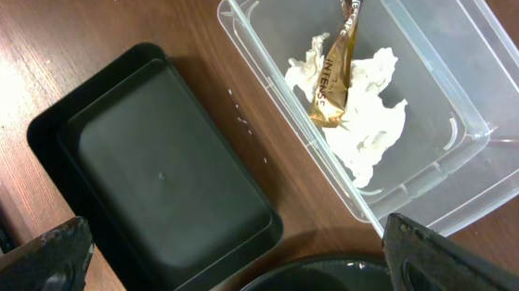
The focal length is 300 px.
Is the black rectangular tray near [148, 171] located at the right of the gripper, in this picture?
no
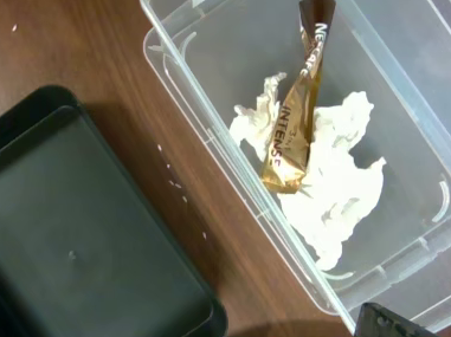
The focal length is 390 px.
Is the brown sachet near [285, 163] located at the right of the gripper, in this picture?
yes
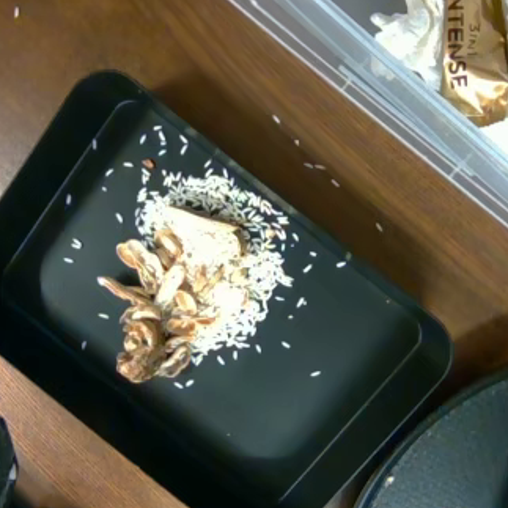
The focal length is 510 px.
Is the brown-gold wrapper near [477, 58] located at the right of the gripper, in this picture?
yes
